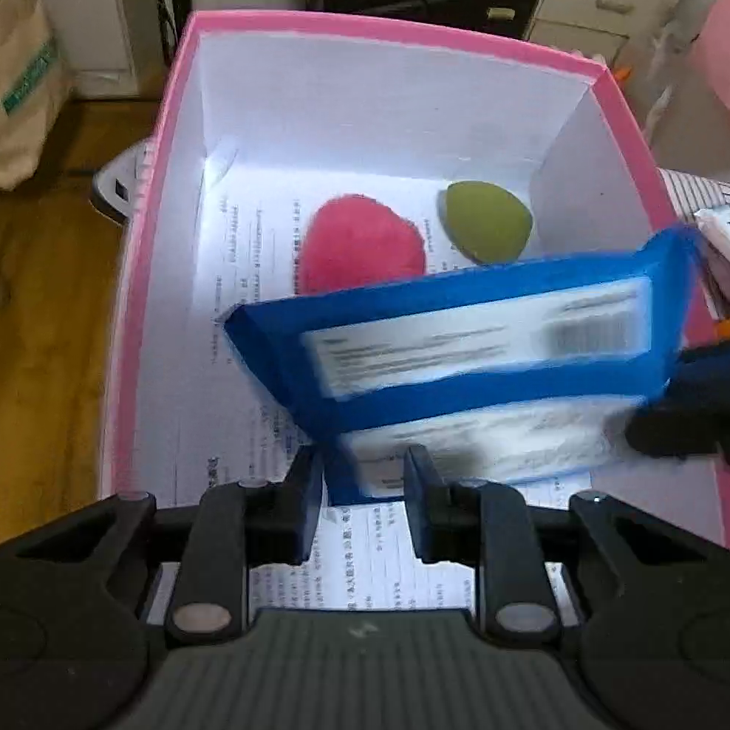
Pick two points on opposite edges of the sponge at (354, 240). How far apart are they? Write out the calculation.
Actual size: about 5.8 cm
Opposite edges: (300, 249), (417, 230)
Apparent size = sqrt((417 - 300)^2 + (249 - 230)^2) = 119 px
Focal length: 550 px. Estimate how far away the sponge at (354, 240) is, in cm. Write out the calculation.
Distance from the camera = focal length * actual size / apparent size = 550 * 5.8 / 119 = 26.8 cm
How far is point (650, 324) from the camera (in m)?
0.133
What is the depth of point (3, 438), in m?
0.828
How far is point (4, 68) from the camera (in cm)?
70.5
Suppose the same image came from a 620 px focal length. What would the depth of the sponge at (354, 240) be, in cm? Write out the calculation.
Distance from the camera = focal length * actual size / apparent size = 620 * 5.8 / 119 = 30.2 cm
